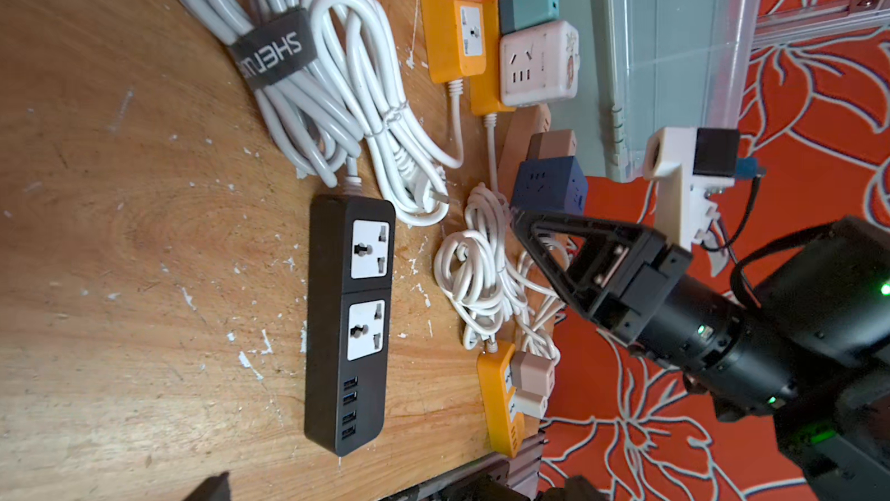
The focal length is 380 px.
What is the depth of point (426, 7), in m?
0.296
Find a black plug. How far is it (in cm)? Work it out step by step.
Position in the image: (353, 224)
Opposite edges: (346, 454), (353, 196)
Apparent size = √((353 - 346)² + (454 - 196)²) = 258 px
Physical size ≈ 15.5 cm
Distance = focal length · physical size / apparent size = 380 · 15.5 / 258 = 22.8 cm
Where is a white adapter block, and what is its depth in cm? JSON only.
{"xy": [539, 50], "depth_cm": 32.1}
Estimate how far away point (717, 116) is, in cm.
39.9
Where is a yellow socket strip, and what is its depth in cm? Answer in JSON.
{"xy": [495, 364], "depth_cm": 43.9}
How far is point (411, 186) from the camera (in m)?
0.285
